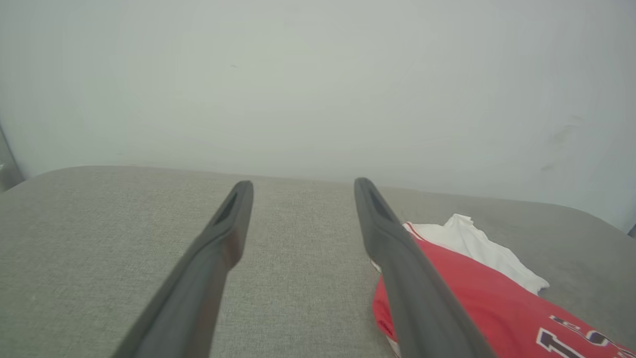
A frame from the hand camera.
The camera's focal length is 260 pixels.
pixel (371, 36) depth (from camera): 0.520 metres
camera depth of the garment @ (479, 297): 0.211 metres
range pixel (413, 222) to pixel (371, 19): 0.410 metres
pixel (86, 138) distance from viewpoint: 0.573 metres
distance the garment @ (479, 297) to pixel (589, 93): 0.767 metres
